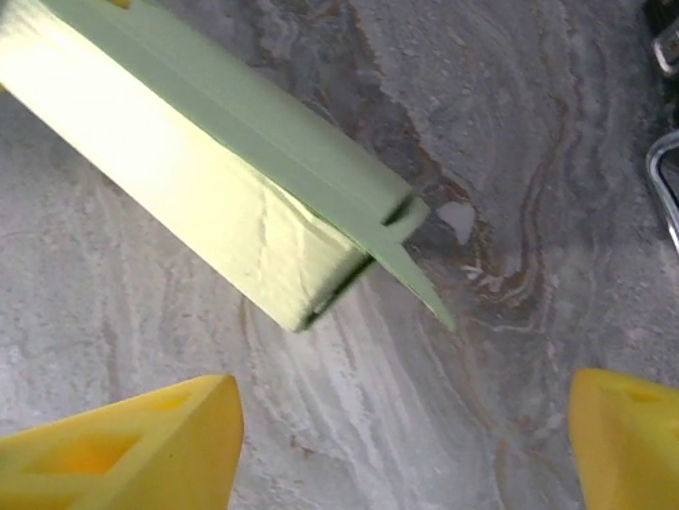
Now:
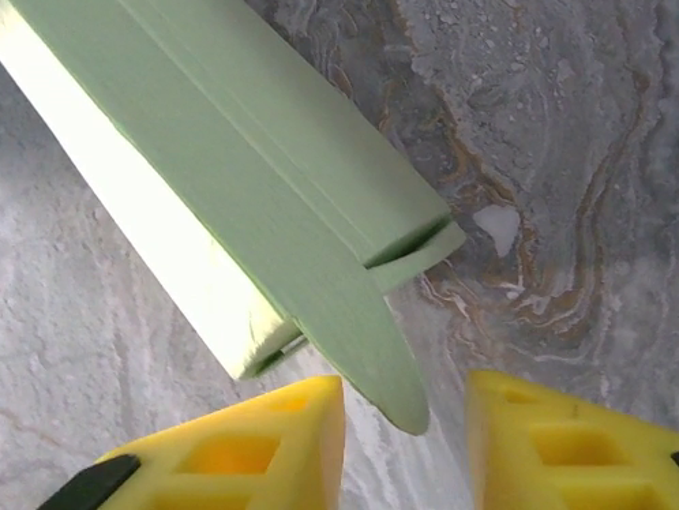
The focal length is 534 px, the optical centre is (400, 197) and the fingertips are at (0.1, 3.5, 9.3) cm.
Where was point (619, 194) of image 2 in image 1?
[551, 193]
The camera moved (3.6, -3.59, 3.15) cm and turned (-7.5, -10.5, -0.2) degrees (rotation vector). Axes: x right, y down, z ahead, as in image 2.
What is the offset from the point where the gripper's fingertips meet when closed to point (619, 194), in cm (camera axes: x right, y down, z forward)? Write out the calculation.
Same point in image 1: (551, 193)
Lens distortion: small
Corrected for the turn = (551, 193) rotated by (7.5, 10.5, 0.2) degrees = (666, 120)
Parallax in y = 120 - 194 = -74 px
Pixels from centre = 120 - 197 = -77 px
Depth = (focal length · move down - pixels from centre · move ahead) / parallax = (534 · (-3.59) - (-77) · 3.15) / (-74) = (-1917.06 - (-242.55)) / (-74) = -1674.51 / (-74) = 22.6 cm
Right of the camera = (x - centre x) · depth / focal length = (619 - 400) · 22.6 / 534 = 9.3 cm
Down from the camera = (y - centre y) · depth / focal length = (194 - 197) · 22.6 / 534 = -0.1 cm
Offset = (right, down, depth) - fingertips = (9.3, -0.1, 22.6) - (0.1, 3.5, 9.3) = (9.2, -3.6, 13.3) cm
Between the fingers? no
